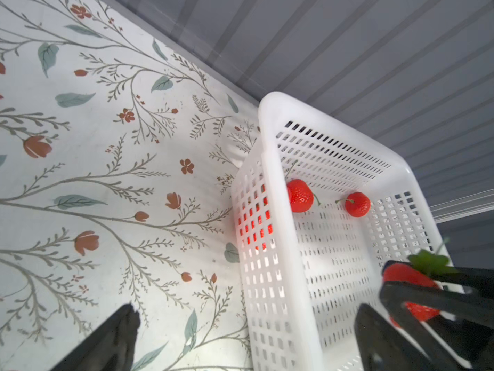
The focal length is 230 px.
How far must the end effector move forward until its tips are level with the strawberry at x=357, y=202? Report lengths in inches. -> 10.6 in
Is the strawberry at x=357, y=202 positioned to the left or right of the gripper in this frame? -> Right
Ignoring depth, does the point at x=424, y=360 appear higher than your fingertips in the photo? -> No
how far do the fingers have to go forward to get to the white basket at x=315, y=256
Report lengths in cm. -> 17.8 cm
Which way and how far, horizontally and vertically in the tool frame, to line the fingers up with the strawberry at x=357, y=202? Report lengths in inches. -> Right by 7.3 in, then down by 4.5 in
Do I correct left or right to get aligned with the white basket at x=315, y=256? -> Right
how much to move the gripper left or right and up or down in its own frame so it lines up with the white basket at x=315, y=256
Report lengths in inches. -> Right by 3.8 in, then down by 5.4 in
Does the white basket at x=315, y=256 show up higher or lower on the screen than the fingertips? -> Higher
